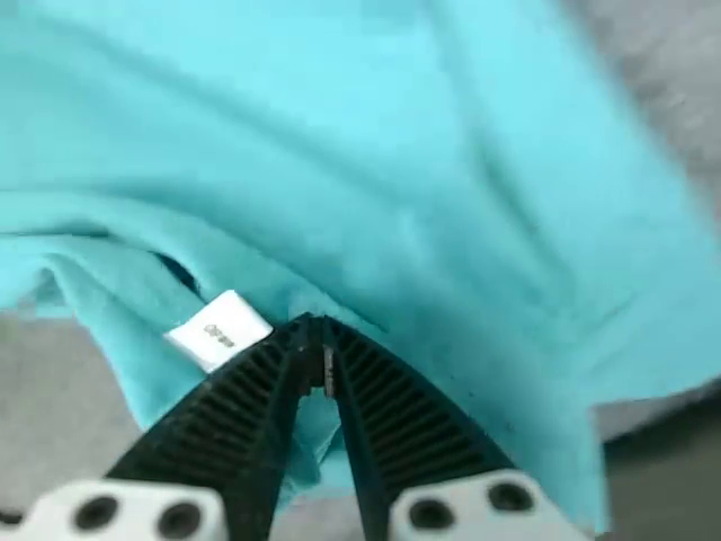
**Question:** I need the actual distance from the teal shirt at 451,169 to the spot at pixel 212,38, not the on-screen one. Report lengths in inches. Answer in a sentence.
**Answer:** The distance is about 2.4in.

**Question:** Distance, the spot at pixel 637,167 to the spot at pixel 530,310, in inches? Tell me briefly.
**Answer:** About 1.7in, straight-line.

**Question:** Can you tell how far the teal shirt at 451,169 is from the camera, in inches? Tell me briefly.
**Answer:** 4.7in from the camera.

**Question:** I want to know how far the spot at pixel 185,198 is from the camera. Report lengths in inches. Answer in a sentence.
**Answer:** That's 5.3in.

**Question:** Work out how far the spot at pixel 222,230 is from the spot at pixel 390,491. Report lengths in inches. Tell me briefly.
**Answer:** About 3.3in, straight-line.

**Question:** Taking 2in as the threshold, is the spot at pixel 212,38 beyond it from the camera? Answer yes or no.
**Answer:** yes

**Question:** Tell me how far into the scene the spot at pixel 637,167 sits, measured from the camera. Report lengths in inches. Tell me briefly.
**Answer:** 4.4in or so.

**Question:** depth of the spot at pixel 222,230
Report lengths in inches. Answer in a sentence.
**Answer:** The depth is 5.4in.

